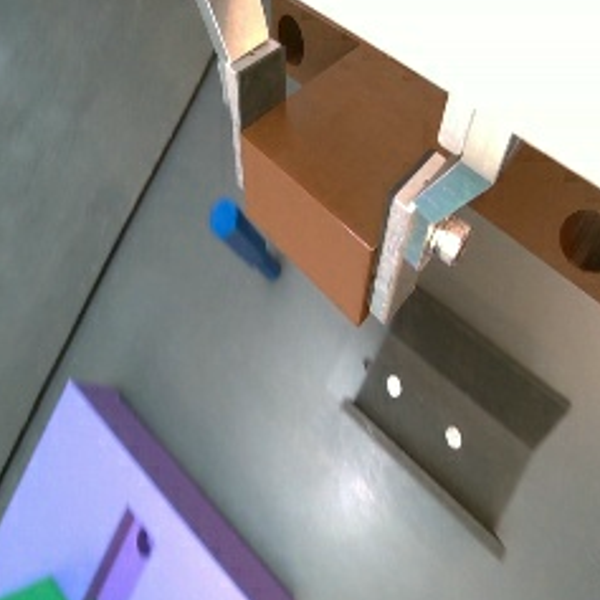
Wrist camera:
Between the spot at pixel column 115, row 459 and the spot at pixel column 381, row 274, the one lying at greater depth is the spot at pixel column 115, row 459.
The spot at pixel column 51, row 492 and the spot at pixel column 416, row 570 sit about 29.8 cm from each other.
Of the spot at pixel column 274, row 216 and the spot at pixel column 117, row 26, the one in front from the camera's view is the spot at pixel column 274, row 216.
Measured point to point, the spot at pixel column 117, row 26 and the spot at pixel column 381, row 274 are 36.9 cm apart.
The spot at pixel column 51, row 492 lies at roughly 32.5 cm from the camera.
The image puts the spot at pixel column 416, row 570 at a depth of 29.0 cm.
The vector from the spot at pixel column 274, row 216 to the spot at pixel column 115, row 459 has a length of 24.4 cm.
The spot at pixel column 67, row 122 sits 37.1 cm from the camera.
